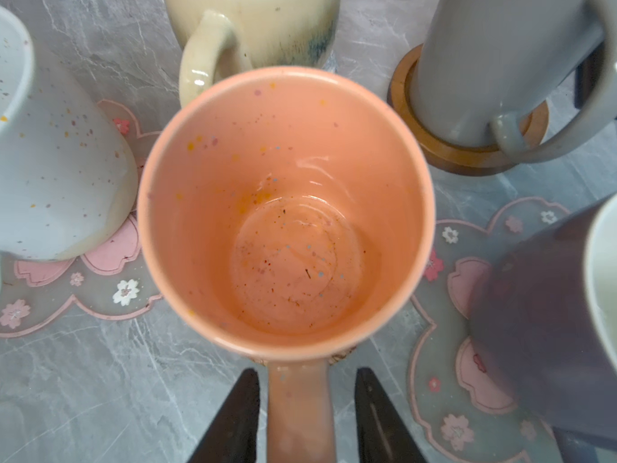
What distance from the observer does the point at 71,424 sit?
162 mm

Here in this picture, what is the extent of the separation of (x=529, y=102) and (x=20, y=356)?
311 millimetres

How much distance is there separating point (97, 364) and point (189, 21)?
0.176 metres

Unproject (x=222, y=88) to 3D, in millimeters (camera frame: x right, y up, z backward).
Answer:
(-29, 45, -100)

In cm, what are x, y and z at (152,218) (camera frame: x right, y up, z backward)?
(-4.7, 0.4, -9.1)

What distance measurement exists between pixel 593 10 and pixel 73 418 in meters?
0.286

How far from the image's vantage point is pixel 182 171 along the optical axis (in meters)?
0.104

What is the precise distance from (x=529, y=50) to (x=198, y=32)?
0.149 meters

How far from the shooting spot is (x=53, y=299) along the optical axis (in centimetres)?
18.0

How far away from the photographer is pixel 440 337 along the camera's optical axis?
174mm

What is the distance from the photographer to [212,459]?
0.211ft

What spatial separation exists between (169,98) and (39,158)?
0.415 feet

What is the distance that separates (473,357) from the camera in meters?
0.170

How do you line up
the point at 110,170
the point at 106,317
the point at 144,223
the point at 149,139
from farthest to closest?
the point at 149,139
the point at 106,317
the point at 110,170
the point at 144,223

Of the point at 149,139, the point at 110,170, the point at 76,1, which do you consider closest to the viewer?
the point at 110,170

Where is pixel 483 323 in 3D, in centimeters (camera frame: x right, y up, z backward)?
(9.0, -4.3, -15.8)

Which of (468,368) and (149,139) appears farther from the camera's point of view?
(149,139)

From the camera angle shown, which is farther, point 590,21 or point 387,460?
point 590,21

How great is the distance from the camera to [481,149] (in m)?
0.199

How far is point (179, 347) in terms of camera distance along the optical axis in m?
0.173

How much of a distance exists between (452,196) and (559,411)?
117mm

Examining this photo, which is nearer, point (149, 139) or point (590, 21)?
point (590, 21)

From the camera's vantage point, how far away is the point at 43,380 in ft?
0.552
